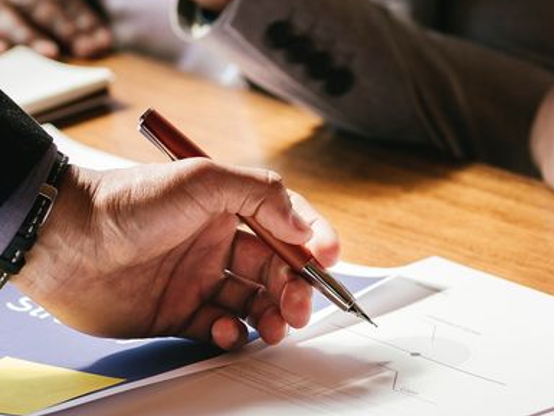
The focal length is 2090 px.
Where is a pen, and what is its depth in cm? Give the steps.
Location: (282, 249)
Edge pixels: (144, 114), (371, 324)
Apparent span = sqrt((371 - 144)**2 + (324 - 114)**2) = 309 px
True span ~ 14.9 cm
Distance from the camera = focal length * true span / apparent span = 2090 * 14.9 / 309 = 100.8 cm
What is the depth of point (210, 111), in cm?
139.1
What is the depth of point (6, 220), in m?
0.985
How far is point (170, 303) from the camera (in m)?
1.002
